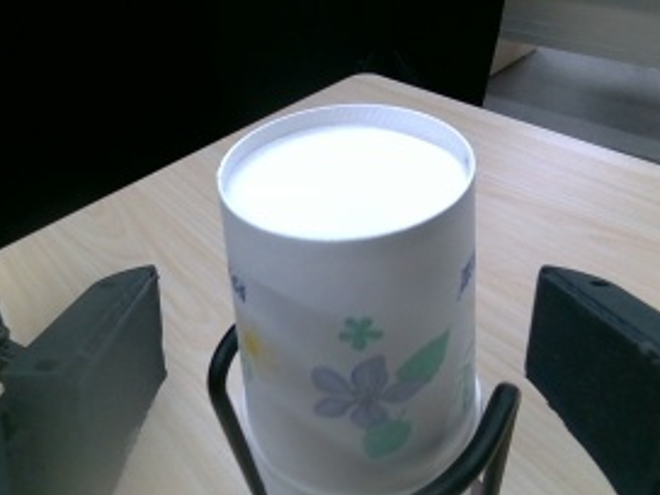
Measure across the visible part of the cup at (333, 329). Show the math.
Real size ≈ 5.8 cm
Endpoints: (235, 331), (473, 328)
Size in pixels = √((473 - 235)² + (331 - 328)²) = 238 px
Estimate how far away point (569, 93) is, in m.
1.837
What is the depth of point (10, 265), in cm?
43.4
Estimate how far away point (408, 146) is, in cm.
12.2
